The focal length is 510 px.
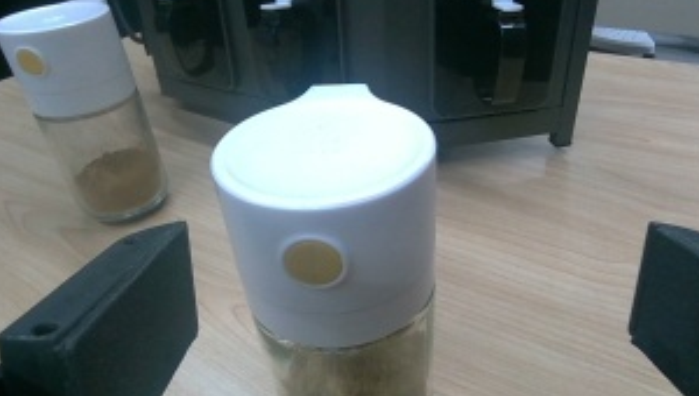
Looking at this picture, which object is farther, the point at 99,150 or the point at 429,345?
the point at 99,150

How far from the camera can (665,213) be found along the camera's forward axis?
31.8 centimetres

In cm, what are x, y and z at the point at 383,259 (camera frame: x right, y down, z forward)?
(0.9, 1.6, 12.9)

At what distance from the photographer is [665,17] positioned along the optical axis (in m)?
1.433

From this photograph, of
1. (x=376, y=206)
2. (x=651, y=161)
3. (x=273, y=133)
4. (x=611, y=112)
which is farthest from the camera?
(x=611, y=112)

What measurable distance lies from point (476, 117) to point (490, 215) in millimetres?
71

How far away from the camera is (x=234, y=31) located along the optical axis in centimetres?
39.5

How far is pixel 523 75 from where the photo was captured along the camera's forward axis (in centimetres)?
33.9

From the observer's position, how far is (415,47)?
1.054 feet

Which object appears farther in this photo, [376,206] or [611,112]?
[611,112]

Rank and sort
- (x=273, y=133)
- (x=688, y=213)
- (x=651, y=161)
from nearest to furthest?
(x=273, y=133), (x=688, y=213), (x=651, y=161)

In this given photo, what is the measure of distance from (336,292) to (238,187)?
0.036 m

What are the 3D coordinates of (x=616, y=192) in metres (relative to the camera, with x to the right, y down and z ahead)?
(0.184, -0.004, 0.342)

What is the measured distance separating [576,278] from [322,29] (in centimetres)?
22.2

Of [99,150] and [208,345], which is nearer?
[208,345]

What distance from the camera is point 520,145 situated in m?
0.404

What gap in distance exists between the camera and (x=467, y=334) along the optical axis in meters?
0.252

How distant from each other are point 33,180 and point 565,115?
420 mm

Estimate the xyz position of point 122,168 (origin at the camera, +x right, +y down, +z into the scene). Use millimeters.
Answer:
(-148, -19, 335)

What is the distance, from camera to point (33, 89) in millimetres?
295

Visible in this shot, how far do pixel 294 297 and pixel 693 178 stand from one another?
338mm

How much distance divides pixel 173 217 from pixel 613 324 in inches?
11.21

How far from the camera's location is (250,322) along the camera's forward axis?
271 mm
